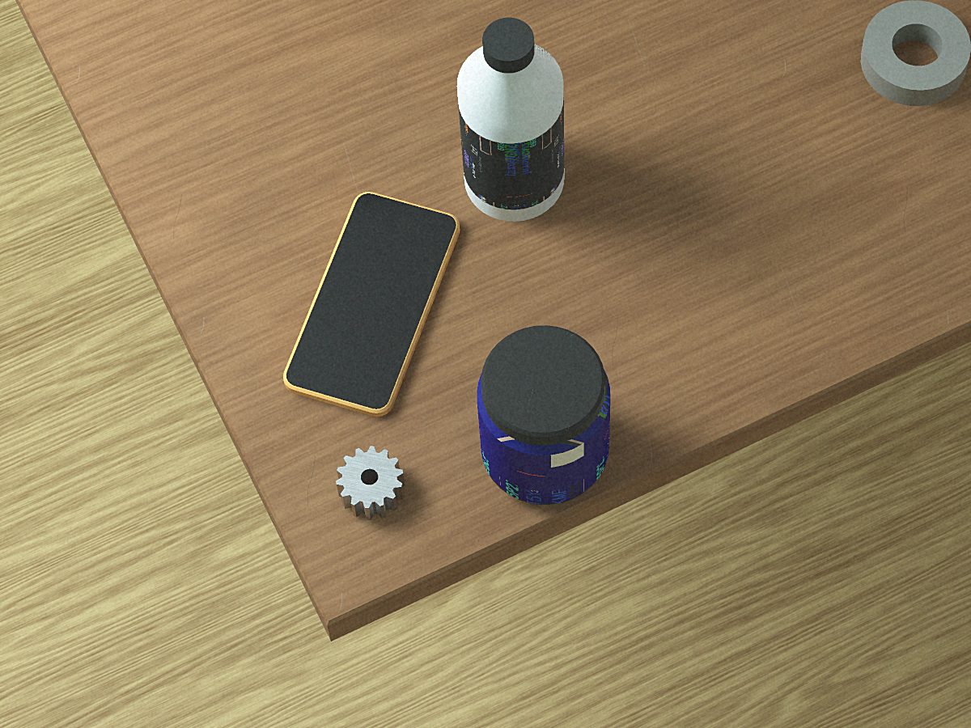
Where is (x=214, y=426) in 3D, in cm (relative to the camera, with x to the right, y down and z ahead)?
(-24.7, 5.7, 236.4)

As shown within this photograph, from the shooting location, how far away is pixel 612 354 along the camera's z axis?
158.5cm

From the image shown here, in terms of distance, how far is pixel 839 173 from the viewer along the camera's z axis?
5.367ft

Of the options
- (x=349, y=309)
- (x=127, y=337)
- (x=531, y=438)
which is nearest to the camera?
(x=531, y=438)

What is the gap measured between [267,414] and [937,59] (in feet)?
1.577

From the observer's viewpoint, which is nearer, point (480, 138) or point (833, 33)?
point (480, 138)

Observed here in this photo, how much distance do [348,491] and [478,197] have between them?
0.701ft

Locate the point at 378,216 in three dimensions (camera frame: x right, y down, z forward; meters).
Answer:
(-0.067, -0.092, 1.623)

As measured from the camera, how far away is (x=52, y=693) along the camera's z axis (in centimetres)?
225.6

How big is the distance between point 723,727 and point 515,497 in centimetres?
74.7

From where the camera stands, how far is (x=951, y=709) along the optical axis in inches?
87.54

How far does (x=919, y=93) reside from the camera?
64.65 inches

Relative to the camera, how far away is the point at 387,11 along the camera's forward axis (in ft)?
5.579

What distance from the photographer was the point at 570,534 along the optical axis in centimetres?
230.6

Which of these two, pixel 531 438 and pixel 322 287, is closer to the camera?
pixel 531 438

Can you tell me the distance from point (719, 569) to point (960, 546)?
8.39 inches

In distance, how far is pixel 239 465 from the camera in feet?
7.697
